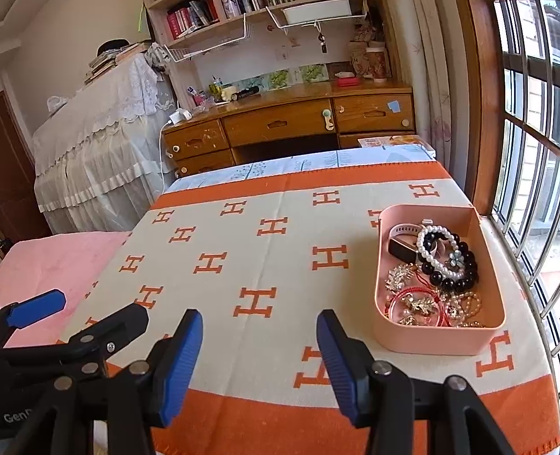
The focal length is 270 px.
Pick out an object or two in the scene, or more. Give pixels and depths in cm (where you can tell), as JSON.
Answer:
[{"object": "pink tray", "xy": [435, 340], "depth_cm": 18.9}, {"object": "barred window", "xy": [546, 161]}, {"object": "pearl bracelet", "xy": [435, 263]}]

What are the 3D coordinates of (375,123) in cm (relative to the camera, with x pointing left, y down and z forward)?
(-39.8, -43.1, 101.0)

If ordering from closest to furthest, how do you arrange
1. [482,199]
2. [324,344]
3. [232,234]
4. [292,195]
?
[324,344], [232,234], [292,195], [482,199]

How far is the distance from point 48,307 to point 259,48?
1.66m

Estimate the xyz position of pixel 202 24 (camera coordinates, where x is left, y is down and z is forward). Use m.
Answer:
(0.410, -1.163, 1.169)

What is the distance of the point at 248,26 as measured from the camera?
3.786 feet

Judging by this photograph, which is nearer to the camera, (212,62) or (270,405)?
(270,405)

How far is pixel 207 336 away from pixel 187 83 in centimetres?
156.1

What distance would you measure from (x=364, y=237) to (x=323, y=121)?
2.766 feet

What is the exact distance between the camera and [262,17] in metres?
1.08

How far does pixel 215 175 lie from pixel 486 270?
0.63 m

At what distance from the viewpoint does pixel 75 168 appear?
1.37 m

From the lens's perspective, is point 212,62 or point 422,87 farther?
point 212,62

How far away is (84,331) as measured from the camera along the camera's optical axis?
0.319ft

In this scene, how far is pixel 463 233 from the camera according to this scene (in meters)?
0.30

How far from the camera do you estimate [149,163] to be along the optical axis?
1.29 metres

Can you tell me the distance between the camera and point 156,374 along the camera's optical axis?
0.07 meters

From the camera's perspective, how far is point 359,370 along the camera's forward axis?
0.07m
